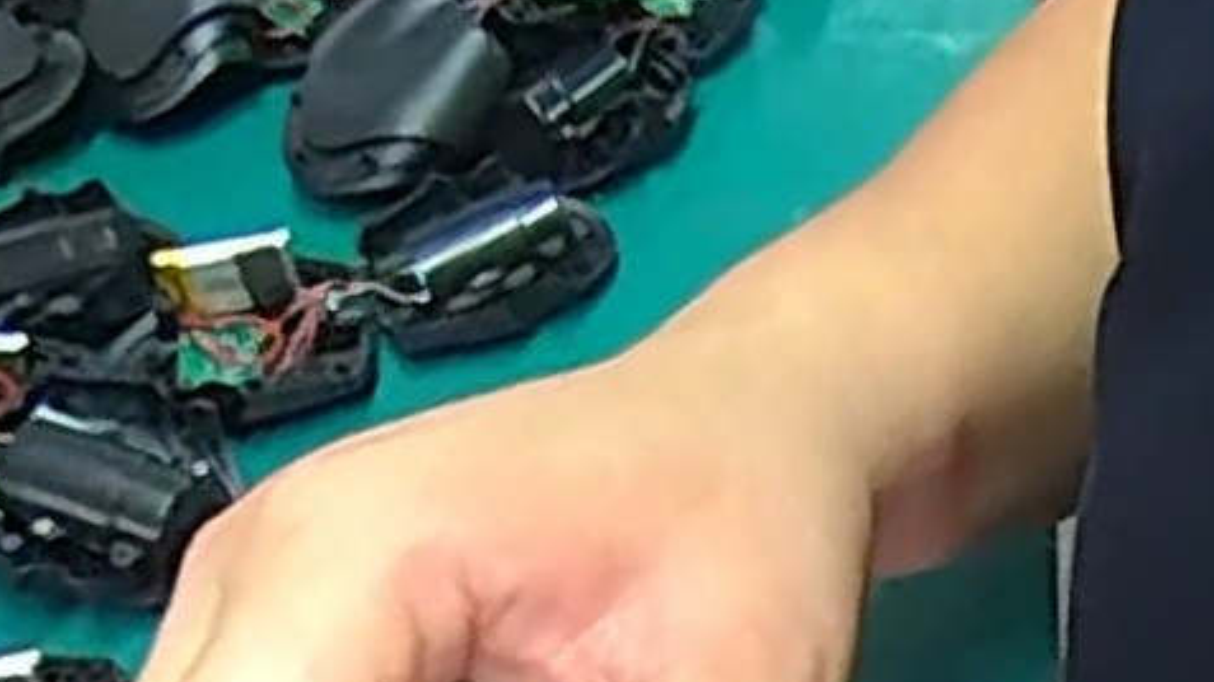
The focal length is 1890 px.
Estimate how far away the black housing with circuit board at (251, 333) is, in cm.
44.7
